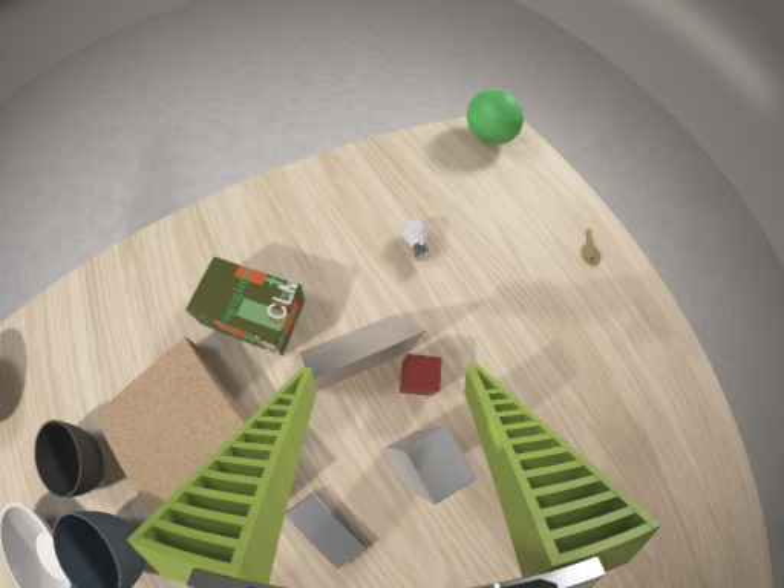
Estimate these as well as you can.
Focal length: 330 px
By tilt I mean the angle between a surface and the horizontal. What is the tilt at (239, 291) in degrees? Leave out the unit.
0
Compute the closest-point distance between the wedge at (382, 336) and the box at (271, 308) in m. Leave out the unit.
0.010
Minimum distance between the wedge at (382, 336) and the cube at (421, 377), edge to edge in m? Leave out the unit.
0.005
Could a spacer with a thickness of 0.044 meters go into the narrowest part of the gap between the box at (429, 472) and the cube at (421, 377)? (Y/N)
N.
